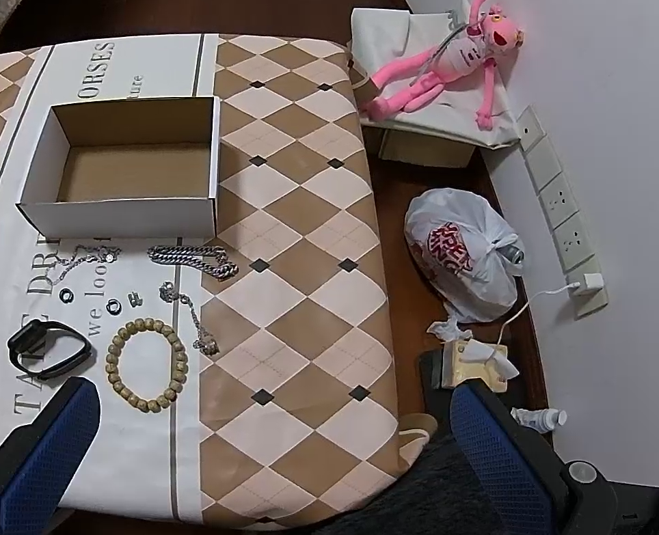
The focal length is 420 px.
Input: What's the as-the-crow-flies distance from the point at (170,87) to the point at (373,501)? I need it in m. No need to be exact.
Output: 0.50 m
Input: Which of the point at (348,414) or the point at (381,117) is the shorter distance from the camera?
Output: The point at (348,414)
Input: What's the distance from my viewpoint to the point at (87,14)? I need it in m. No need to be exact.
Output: 1.09 m
